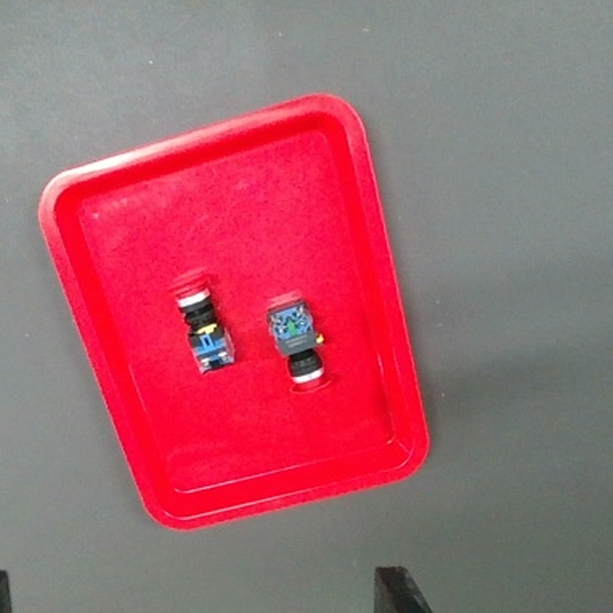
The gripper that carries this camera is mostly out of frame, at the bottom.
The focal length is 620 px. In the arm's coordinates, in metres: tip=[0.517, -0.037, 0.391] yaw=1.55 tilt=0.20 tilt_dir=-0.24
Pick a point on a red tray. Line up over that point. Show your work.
Red tray: at (135, 241)
Going straight down, the gripper lands at: (241, 318)
Gap right in the image ≈ -0.087 m
Gap up in the image ≈ 0.069 m
Image right, in the arm's axes = (cos(yaw), sin(yaw)) = (cos(1.55), sin(1.55)) = (0.021, 1.000)
Image up, in the arm's axes = (-sin(yaw), cos(yaw)) = (-1.000, 0.021)
Move = gap right × image right + gap up × image up = -0.087 × (0.021, 1.000) + 0.069 × (-1.000, 0.021) = (-0.071, -0.086) m
Target = tip + move = (0.517, -0.037) + (-0.071, -0.086) = (0.446, -0.123) m
Length of the move = √((-0.071)² + (-0.086)²) = 0.112 m
Already lined up (within 0.02 m)? 0.112 ≥ 0.02, so no
